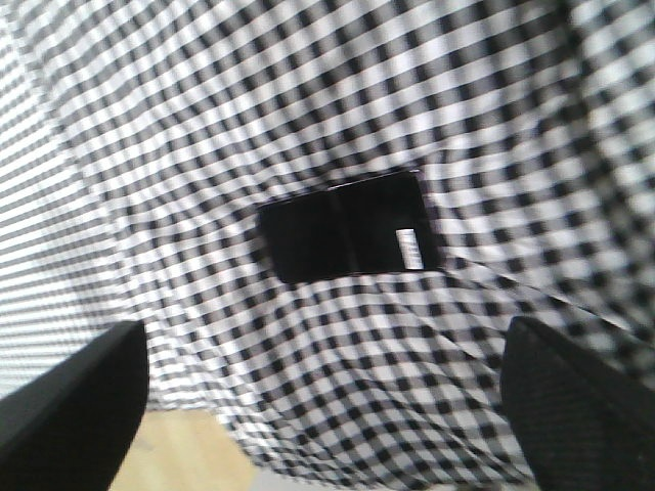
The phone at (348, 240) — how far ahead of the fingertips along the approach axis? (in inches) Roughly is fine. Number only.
11

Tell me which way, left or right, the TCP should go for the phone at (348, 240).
right

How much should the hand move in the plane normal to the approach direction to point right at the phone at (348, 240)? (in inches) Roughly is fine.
right by 1, then down by 3

